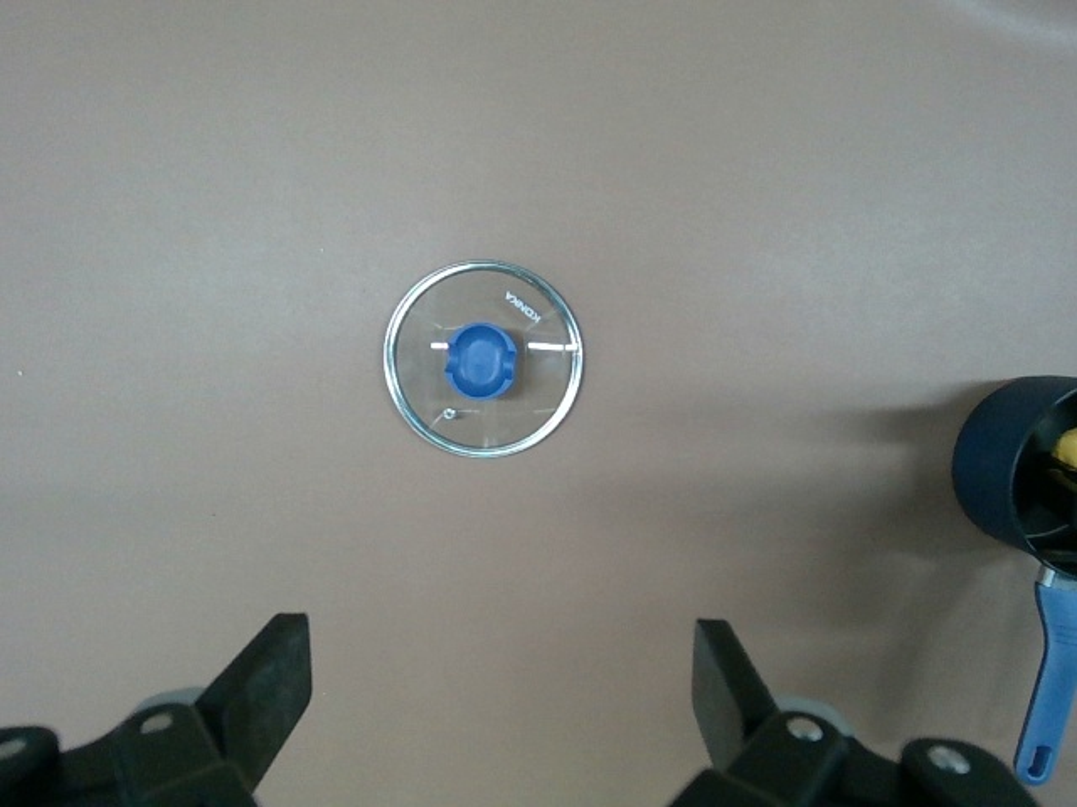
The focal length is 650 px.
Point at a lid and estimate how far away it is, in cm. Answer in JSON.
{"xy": [485, 360], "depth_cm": 51.7}
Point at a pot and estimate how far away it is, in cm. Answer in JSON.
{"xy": [1010, 463], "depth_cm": 51.5}
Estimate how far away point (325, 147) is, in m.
0.550
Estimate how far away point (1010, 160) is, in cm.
56.6
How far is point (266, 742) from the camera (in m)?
0.129
